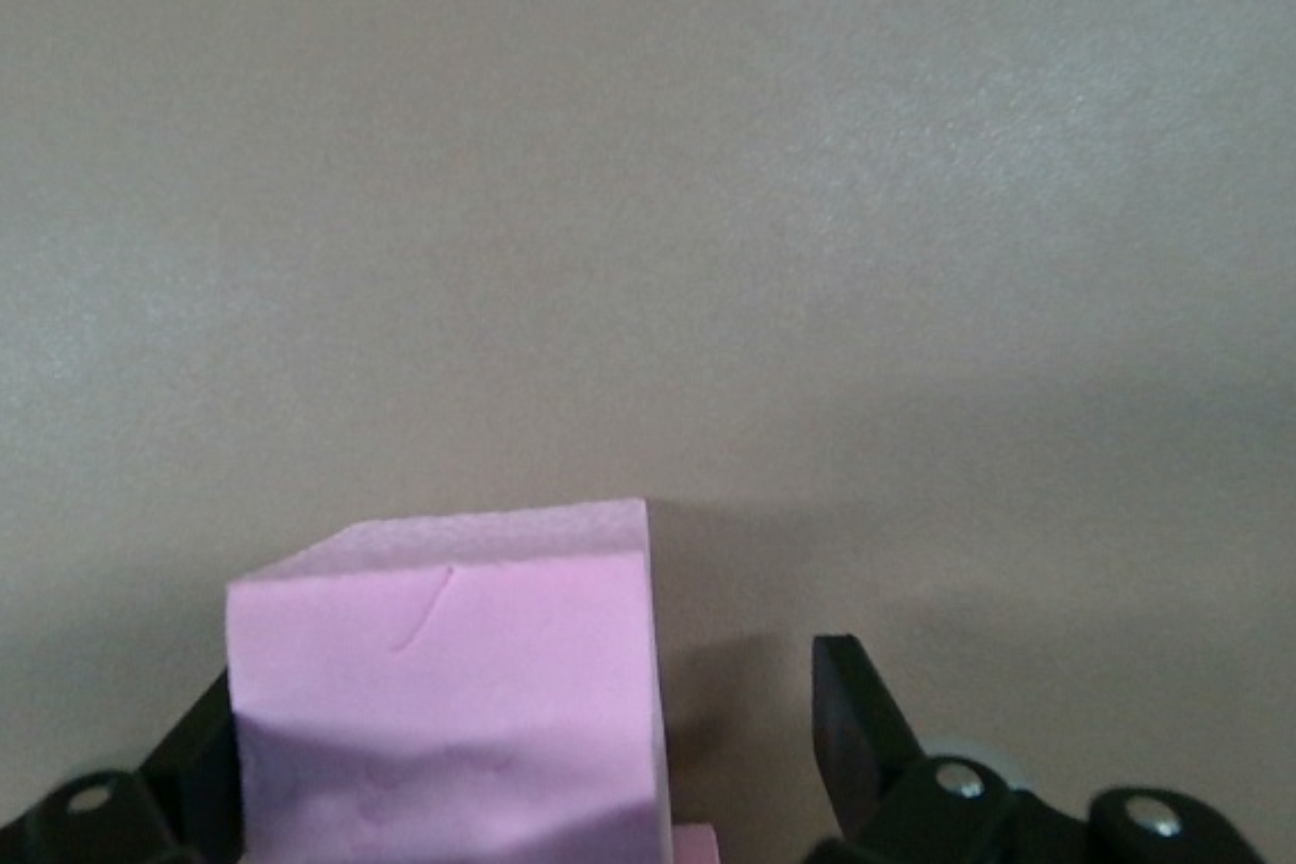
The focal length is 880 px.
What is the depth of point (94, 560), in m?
0.187
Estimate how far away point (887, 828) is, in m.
0.094
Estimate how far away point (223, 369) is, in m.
0.187
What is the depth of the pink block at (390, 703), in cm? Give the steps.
Actual size ~ 5.8 cm
Endpoints: (237, 715), (654, 685)
Size in the image = sqrt((654 - 237)**2 + (715 - 685)**2) = 418 px
Distance from the camera = focal length * actual size / size in the image = 880 * 5.8 / 418 = 12.2 cm
